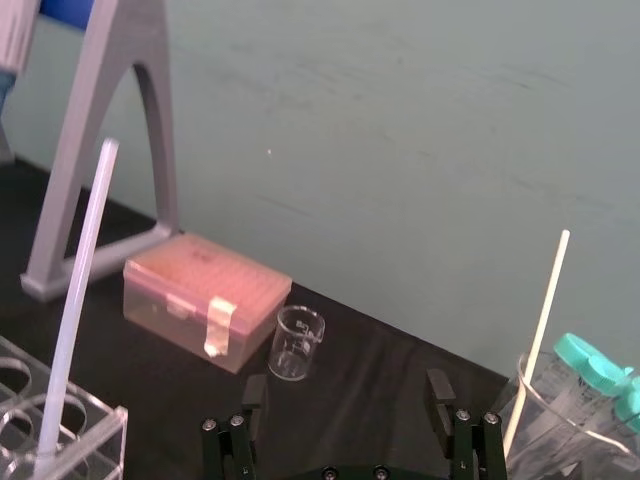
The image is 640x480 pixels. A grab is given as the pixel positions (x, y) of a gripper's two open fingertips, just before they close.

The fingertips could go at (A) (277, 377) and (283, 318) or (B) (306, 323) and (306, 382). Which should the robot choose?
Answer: B

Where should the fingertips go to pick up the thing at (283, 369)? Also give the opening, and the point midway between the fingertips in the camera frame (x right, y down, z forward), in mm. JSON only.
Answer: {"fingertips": [[263, 357], [324, 347]], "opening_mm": 56, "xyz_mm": [-23, 87, 323]}

